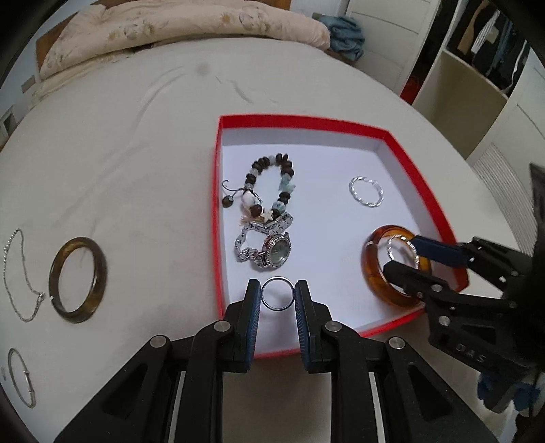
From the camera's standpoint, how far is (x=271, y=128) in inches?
7.74

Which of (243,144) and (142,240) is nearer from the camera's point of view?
(142,240)

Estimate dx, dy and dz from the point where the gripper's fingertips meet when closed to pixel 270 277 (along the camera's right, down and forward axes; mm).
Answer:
(-4, -4, 12)

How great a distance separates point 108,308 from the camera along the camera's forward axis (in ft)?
0.359

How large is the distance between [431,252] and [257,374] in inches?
6.40

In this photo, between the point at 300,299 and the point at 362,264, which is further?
the point at 362,264

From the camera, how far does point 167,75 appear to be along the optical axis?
1.074ft

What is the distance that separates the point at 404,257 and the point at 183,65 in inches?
24.02

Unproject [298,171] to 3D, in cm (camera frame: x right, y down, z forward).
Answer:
(2.0, -5.8, 19.7)

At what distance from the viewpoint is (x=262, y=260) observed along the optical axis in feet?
0.459

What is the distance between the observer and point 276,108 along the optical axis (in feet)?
0.881

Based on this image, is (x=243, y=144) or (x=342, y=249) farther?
(x=243, y=144)

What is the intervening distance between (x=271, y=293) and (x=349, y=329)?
71mm

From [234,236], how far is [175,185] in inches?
3.09

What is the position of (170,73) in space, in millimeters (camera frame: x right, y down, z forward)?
(-247, -365, 333)

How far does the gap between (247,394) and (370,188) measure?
213mm

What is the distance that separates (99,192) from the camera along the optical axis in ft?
0.509

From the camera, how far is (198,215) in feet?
0.528

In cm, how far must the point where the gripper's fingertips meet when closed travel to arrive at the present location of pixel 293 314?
2.3

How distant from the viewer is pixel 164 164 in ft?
0.604

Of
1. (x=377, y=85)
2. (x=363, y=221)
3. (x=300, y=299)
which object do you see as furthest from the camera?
(x=377, y=85)

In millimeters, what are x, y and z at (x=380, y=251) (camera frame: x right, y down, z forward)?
(88, 17, 162)

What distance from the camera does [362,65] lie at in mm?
1050

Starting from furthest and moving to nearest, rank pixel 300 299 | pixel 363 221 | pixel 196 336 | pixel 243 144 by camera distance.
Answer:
pixel 243 144, pixel 363 221, pixel 300 299, pixel 196 336

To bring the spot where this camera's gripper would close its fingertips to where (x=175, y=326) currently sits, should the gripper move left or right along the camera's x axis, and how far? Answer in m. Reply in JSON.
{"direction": "left", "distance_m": 0.066}

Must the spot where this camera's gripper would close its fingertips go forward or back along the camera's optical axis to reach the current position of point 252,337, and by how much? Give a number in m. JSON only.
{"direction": "back", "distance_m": 0.052}

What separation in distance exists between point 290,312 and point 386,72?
1515 mm
